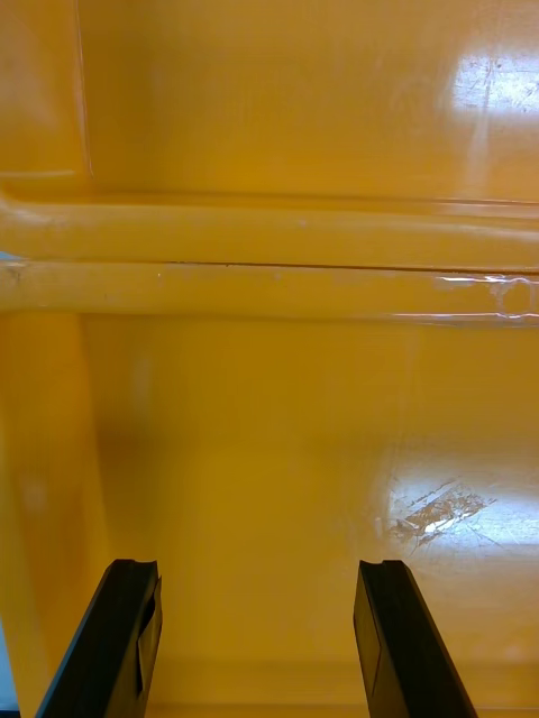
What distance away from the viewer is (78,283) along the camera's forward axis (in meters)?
0.12

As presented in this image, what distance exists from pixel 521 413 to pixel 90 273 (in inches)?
8.00

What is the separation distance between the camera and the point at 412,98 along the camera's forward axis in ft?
0.55

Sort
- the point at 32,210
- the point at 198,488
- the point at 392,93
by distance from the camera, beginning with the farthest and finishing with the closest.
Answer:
the point at 198,488 → the point at 392,93 → the point at 32,210

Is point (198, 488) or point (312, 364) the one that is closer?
point (312, 364)

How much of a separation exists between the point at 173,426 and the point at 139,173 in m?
0.11

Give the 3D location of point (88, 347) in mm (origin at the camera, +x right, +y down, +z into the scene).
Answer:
(-78, -5, 200)

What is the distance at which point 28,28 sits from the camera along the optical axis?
0.13m

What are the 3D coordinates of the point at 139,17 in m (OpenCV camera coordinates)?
(-0.043, -0.123, 0.158)

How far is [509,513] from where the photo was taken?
0.766 feet

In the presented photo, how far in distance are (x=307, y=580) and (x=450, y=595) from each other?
3.32 inches

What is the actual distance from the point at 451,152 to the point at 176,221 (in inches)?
4.82

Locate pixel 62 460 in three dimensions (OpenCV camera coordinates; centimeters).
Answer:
(-8.2, 4.2, 18.3)

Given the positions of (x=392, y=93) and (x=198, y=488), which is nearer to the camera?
(x=392, y=93)

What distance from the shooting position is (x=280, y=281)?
126 mm

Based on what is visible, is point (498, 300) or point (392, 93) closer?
point (498, 300)

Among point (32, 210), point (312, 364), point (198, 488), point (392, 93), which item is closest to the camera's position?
point (32, 210)

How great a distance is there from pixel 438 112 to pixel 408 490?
6.85 inches

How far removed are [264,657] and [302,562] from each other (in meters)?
0.08

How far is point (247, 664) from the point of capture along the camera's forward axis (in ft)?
0.88

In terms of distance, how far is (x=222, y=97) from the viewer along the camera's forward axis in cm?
16.7

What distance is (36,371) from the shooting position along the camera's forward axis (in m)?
0.16

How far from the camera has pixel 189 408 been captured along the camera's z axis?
0.21 meters
